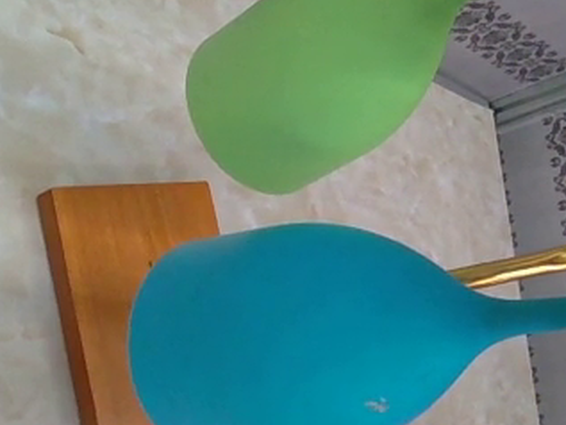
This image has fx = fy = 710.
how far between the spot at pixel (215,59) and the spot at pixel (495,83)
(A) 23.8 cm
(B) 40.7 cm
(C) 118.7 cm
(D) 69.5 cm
D
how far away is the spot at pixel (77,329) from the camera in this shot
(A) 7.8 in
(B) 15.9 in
B
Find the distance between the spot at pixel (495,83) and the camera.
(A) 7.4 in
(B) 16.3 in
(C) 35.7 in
C
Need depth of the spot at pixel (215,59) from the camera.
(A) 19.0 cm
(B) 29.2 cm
B
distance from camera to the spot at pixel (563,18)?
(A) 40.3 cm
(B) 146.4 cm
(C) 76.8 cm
C
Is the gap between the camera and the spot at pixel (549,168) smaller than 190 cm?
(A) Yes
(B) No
A
